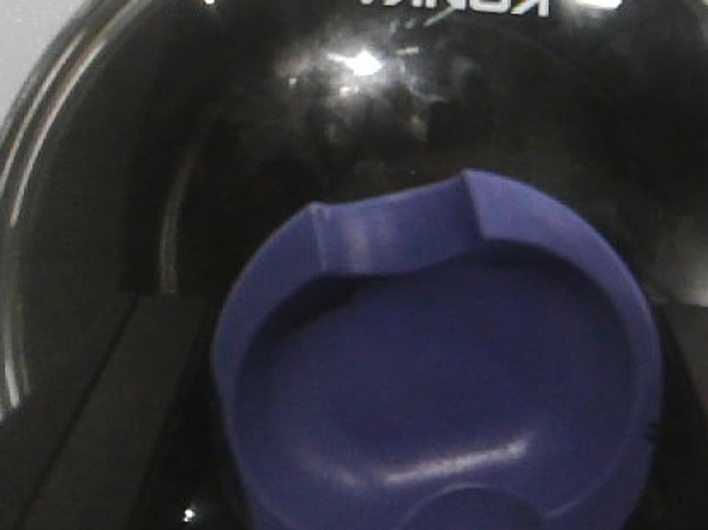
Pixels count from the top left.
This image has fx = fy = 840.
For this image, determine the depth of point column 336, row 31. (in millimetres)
~151 mm.
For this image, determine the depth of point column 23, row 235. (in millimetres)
~167 mm.
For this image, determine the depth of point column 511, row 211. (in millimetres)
~96 mm.
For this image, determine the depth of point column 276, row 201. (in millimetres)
~156 mm.
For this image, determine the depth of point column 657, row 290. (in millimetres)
~148 mm.
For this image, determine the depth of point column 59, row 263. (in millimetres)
~169 mm.
